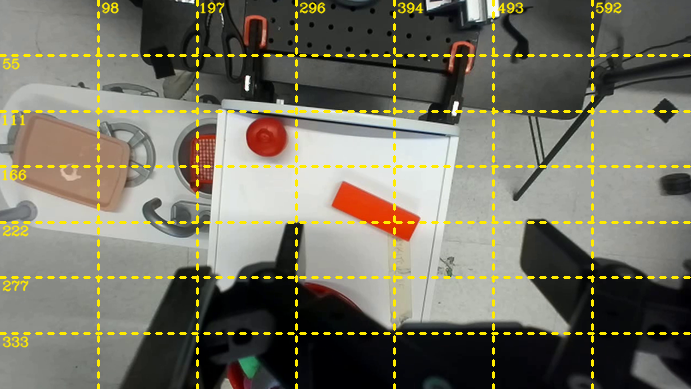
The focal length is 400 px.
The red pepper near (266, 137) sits 15.3 in from the camera.
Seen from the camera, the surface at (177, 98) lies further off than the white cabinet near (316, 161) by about 17.4 in.
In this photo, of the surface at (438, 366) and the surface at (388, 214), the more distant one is the surface at (388, 214).
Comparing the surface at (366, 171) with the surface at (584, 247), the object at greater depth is the surface at (584, 247).
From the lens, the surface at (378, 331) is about 3.4 in away.
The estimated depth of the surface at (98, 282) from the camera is 53.3 in.
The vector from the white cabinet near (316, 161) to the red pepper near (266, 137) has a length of 2.6 in.
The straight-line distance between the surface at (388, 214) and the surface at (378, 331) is 13.4 in.
